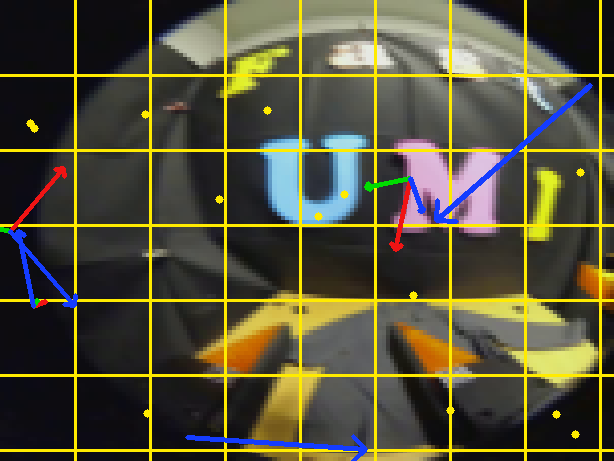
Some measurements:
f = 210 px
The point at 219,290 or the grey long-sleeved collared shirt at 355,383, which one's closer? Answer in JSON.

{"result": "grey long-sleeved collared shirt at 355,383"}

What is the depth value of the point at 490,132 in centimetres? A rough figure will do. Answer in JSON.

{"result_cm": 37}

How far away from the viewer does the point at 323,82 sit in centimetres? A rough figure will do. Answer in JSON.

{"result_cm": 52}

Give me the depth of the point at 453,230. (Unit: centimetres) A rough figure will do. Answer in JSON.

{"result_cm": 51}

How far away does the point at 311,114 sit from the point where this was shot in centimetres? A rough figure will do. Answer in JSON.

{"result_cm": 56}

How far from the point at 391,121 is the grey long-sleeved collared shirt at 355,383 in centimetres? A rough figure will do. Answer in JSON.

{"result_cm": 77}

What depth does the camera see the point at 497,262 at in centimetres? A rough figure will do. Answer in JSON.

{"result_cm": 47}

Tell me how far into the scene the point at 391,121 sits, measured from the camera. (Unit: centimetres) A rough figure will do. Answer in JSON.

{"result_cm": 49}

